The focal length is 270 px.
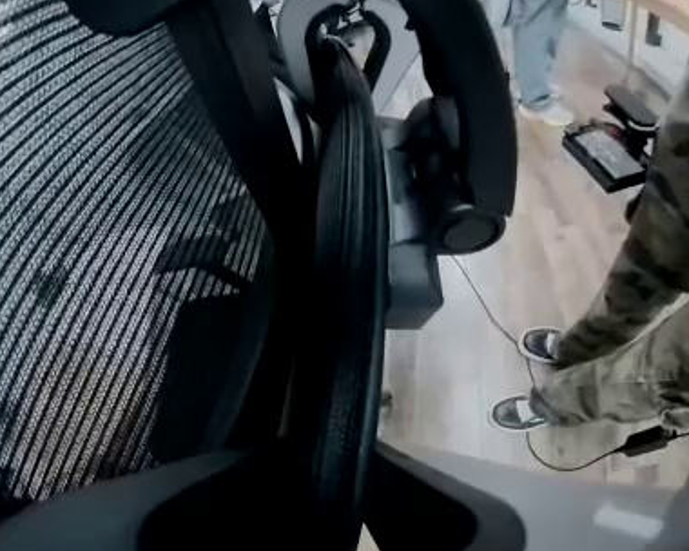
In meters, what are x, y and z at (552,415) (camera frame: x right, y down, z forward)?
(0.634, 0.403, 0.653)

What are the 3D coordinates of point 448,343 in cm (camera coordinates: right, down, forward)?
(35.6, 22.5, 88.3)

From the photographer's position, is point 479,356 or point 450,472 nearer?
point 450,472

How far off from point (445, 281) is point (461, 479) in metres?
1.005

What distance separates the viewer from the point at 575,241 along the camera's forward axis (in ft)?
2.873

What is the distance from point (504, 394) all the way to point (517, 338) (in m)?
0.189

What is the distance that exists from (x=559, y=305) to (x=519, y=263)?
205 millimetres

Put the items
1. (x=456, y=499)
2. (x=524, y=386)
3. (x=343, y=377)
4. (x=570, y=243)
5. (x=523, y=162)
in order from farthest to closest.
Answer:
(x=523, y=162) → (x=570, y=243) → (x=524, y=386) → (x=343, y=377) → (x=456, y=499)

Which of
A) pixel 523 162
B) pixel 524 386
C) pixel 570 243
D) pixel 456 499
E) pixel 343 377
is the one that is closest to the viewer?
pixel 456 499

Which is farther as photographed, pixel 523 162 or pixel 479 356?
pixel 523 162

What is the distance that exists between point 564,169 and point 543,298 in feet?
2.171

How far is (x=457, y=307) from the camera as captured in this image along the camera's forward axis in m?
0.933

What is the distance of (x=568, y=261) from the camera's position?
0.856 m

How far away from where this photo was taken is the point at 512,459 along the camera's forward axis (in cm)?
63.5

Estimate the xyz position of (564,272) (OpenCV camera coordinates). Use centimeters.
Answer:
(78.6, -2.8, 84.4)

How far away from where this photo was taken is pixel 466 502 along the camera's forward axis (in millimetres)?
45

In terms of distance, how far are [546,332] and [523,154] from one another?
868 mm

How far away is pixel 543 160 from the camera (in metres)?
1.094

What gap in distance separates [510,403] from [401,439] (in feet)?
1.181

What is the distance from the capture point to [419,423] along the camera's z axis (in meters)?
0.783

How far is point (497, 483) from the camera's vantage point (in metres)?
0.051

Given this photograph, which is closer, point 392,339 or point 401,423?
point 401,423

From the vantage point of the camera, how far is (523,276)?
0.896m
